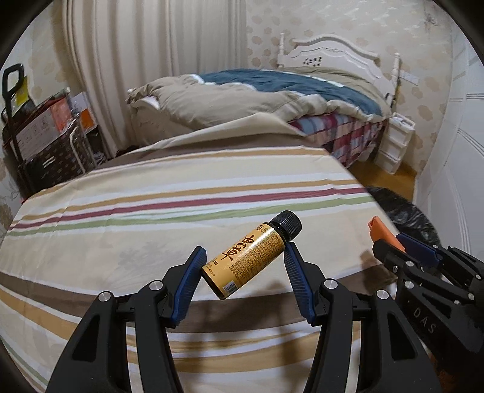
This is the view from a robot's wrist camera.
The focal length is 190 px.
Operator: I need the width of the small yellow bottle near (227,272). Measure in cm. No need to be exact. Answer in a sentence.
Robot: A gripper closing on the small yellow bottle near (227,272) needs an opening of about 2 cm.
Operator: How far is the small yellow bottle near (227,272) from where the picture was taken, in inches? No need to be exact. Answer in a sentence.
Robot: Along the camera's viewing axis, the small yellow bottle near (227,272) is 4 in out.
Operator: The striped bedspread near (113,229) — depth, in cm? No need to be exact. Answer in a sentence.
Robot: The striped bedspread near (113,229) has a depth from the camera of 18 cm.
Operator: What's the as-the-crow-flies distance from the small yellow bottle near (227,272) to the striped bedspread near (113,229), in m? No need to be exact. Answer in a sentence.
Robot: The small yellow bottle near (227,272) and the striped bedspread near (113,229) sit about 0.18 m from each other.
